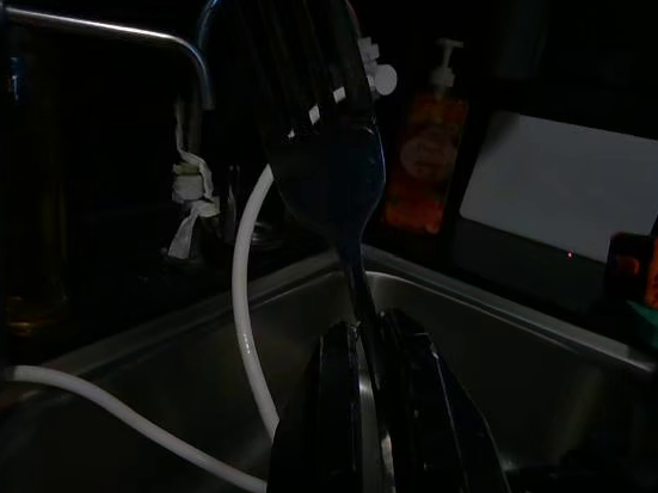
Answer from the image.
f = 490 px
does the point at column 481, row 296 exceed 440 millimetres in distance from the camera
Yes
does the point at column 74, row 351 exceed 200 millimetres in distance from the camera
Yes
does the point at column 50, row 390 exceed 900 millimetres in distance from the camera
No
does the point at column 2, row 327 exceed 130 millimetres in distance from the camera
Yes
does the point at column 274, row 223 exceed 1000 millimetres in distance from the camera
No
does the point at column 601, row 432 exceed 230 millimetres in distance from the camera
Yes
